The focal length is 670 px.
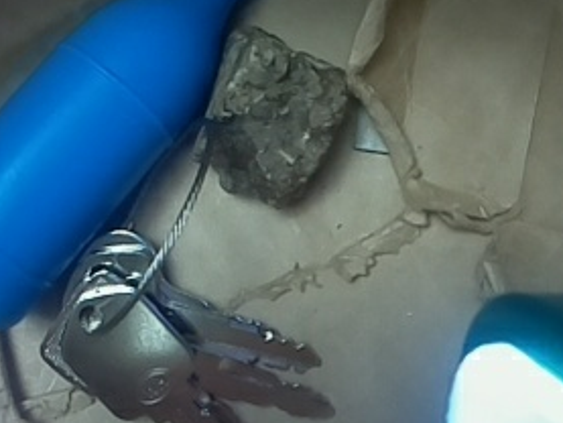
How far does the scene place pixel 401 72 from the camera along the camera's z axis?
156 mm

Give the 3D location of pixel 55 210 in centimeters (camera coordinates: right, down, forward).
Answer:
(-4.4, 0.0, 13.0)

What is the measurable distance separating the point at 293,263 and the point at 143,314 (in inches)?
1.40

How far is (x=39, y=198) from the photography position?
128 mm

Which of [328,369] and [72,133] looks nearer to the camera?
[72,133]

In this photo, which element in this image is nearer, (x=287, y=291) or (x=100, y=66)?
(x=100, y=66)

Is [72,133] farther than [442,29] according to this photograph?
No

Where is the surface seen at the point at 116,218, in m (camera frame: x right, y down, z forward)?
(-0.037, 0.002, 0.152)

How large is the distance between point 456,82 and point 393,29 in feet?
0.061

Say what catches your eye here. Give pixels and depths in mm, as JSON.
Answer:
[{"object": "blue bottle", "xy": [88, 131], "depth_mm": 131}, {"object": "silver keys", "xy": [173, 350], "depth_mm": 146}]

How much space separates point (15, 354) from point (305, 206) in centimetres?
7.4

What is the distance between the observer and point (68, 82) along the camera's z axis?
5.14 inches

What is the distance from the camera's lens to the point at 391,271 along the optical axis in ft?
0.508

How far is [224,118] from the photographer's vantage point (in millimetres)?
136

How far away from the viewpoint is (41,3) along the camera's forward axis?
5.94 inches

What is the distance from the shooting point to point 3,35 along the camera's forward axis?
151 millimetres

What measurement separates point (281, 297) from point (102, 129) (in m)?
0.055

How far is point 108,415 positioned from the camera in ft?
0.490
